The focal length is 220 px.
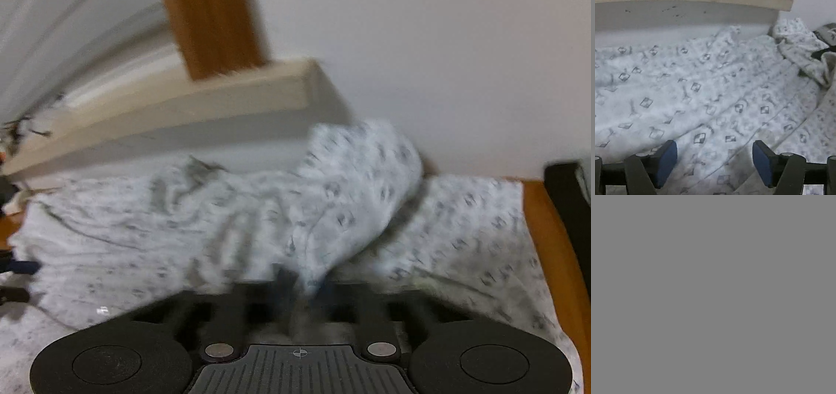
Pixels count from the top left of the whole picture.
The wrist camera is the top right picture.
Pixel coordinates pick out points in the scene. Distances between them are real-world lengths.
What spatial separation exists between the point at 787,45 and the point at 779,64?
9.6cm

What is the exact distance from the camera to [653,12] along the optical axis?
276mm

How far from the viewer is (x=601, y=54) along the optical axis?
0.22 metres

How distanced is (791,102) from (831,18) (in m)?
0.62

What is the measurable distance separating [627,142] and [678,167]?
1.70 inches

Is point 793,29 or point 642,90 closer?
point 642,90

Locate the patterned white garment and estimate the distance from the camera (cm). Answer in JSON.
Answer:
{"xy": [640, 93], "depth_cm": 19.9}

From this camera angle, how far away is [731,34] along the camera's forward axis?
0.35m

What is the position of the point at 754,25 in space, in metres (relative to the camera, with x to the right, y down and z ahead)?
(0.081, -0.147, 0.433)

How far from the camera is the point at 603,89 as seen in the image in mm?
183

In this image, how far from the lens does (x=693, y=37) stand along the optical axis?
341mm

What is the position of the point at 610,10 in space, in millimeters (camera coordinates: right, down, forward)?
(-127, -106, 231)

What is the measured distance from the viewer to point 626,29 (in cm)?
26.2

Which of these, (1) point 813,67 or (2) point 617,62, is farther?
(1) point 813,67

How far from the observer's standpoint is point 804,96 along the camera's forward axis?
0.30 metres

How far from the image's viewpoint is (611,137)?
0.509ft

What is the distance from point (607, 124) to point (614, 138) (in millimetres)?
15

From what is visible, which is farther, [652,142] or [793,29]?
[793,29]
